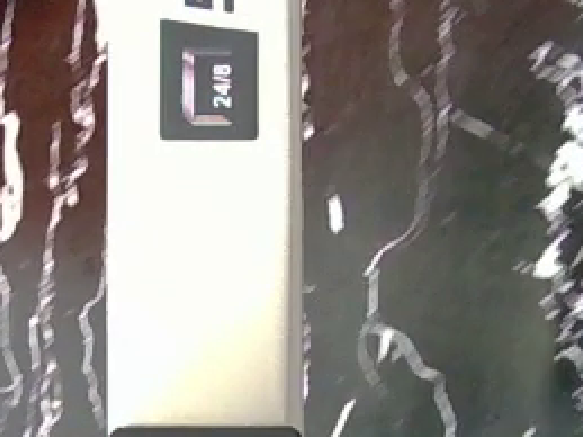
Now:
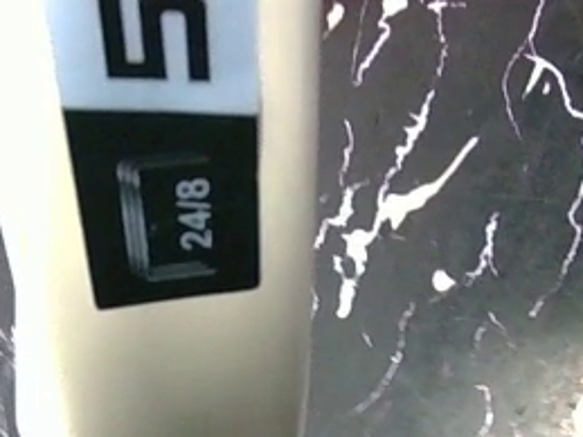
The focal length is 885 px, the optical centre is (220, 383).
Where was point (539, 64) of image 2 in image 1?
[385, 334]
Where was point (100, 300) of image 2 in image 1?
moved
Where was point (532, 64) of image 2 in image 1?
[379, 335]
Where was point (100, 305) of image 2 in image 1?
moved
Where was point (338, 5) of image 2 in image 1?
hidden
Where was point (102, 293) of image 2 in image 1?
moved
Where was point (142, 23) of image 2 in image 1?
moved
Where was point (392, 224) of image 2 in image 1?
out of view
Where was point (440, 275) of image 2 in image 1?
out of view
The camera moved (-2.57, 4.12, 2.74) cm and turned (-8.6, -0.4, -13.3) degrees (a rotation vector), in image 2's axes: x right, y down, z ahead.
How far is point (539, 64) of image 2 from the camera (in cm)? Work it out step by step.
Same point in image 1: (385, 334)
Lens distortion: small
Corrected for the turn = (385, 334) rotated by (8.6, 0.4, 13.3) degrees = (417, 241)
Shift in y = 241 - 64 = 177 px
Pixels from centre = 241 - 383 = -142 px
Depth = (focal length * move down - pixels from centre * move ahead) / shift = (885 * 4.12 - (-142) * 2.74) / 177 = (3646.2 - (-389.08)) / 177 = 4035.28 / 177 = 22.8 cm
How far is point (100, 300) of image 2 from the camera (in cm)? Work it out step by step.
Same point in image 1: it moved, so can't triangulate
Estimated depth: about 8.2 cm
